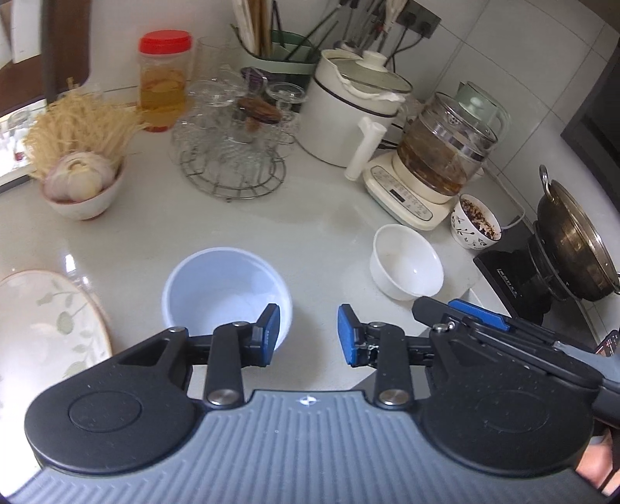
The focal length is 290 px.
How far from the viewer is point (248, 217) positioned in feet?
1.290

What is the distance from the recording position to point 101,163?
0.784 feet

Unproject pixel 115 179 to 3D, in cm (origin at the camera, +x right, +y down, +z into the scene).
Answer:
(-22.3, -7.3, 27.4)

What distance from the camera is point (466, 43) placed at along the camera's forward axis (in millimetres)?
773

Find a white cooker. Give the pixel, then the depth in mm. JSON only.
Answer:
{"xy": [357, 116], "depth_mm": 447}

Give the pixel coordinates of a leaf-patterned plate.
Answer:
(43, 322)

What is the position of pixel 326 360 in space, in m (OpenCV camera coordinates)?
(0.019, 0.131, 0.308)

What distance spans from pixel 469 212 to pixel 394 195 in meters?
0.225

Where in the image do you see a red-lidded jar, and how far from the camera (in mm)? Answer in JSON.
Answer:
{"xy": [165, 81], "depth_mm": 383}

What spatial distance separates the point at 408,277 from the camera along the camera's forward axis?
16.83 inches

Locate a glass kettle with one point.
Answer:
(446,155)

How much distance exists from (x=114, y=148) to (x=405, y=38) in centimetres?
80.7

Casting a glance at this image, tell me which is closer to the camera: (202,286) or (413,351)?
(413,351)

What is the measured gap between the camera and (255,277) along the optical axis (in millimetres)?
306

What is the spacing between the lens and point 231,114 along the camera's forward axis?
31.8 centimetres

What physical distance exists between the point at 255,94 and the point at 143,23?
27.0cm

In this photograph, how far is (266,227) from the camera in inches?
15.52

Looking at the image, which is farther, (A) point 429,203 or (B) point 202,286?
(A) point 429,203

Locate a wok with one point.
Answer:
(574, 248)

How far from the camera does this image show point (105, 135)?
26.8 cm

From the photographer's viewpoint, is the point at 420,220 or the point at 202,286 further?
the point at 420,220

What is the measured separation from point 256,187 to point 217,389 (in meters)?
0.380

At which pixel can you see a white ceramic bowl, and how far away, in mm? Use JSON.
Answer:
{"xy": [406, 263], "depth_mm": 437}
